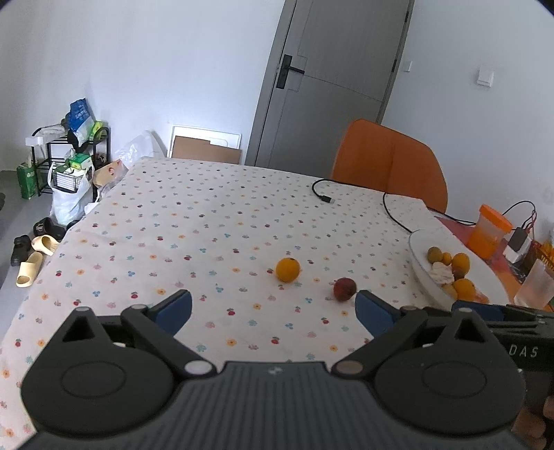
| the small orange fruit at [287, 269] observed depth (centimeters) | 26 |
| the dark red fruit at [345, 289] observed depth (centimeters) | 25 |
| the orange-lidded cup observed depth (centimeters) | 44 |
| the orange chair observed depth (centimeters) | 79 |
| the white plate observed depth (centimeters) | 37 |
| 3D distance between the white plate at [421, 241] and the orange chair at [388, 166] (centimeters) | 50 |
